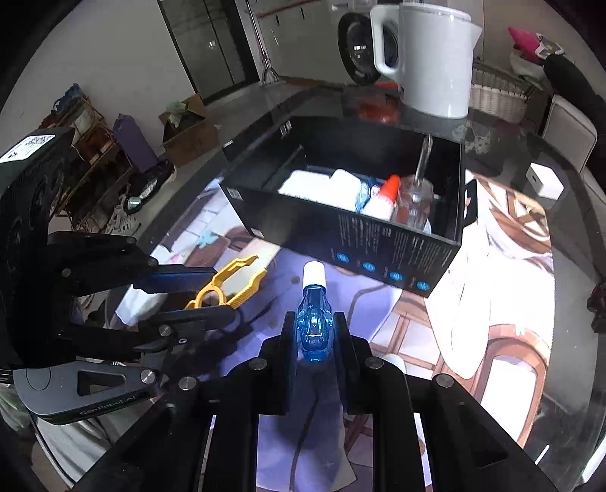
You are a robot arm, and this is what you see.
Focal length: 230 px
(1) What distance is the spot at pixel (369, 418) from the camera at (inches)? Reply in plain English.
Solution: The camera depth at the spot at pixel (369, 418) is 5.1 inches.
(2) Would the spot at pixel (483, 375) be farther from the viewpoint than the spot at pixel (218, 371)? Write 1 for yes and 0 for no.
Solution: 0
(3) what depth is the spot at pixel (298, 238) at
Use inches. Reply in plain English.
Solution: The spot at pixel (298, 238) is at a depth of 7.1 inches.
